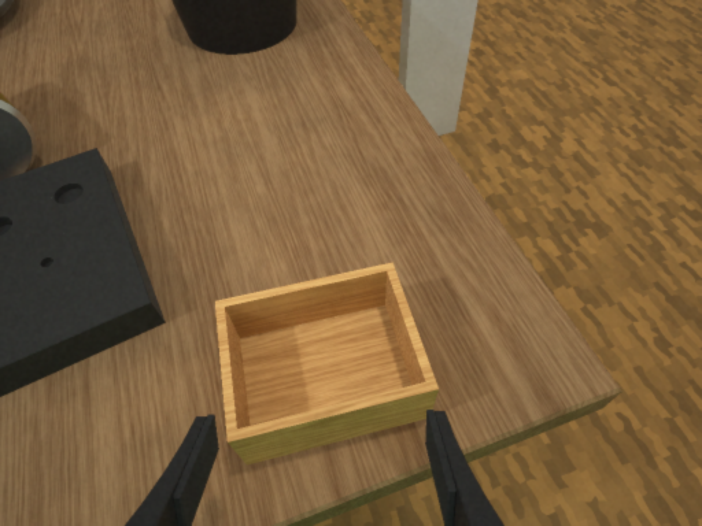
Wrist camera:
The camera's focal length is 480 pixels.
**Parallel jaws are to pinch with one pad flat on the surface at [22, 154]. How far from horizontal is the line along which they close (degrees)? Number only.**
0

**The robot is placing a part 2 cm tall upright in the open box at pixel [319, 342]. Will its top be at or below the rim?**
Yes.

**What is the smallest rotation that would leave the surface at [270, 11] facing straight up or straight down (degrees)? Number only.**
83

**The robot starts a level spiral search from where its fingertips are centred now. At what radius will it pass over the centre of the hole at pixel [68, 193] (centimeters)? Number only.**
24

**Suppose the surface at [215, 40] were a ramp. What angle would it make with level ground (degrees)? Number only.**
82

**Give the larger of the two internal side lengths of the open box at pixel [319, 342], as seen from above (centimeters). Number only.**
8

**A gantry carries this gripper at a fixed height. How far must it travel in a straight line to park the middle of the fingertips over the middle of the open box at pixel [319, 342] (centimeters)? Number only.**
5

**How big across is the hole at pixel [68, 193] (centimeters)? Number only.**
2

